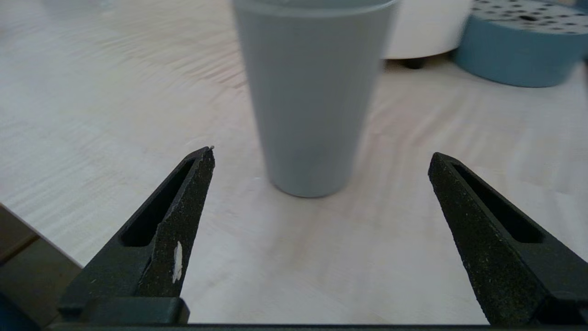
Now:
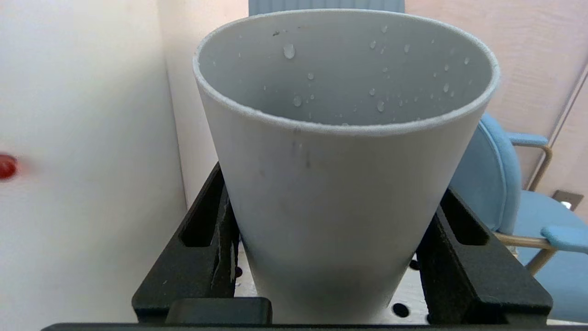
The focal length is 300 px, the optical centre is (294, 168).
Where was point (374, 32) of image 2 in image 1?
out of view
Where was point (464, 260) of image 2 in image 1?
on the gripper
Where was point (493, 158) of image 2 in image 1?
out of view
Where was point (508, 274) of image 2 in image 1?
on the gripper
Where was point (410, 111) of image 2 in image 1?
out of view
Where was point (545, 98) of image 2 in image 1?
out of view
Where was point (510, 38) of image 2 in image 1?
out of view
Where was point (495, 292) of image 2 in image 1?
on the gripper
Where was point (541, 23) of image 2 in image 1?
out of view
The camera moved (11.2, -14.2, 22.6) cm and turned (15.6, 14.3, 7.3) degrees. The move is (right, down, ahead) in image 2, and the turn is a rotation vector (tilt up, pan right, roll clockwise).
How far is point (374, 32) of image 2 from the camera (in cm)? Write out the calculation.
Match in image 1: out of view, so can't triangulate
Depth by eye ≈ 10.5 cm
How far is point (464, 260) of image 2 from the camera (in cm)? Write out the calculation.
Match in image 1: it moves with the camera, so can't triangulate
Depth by eye ≈ 7.8 cm
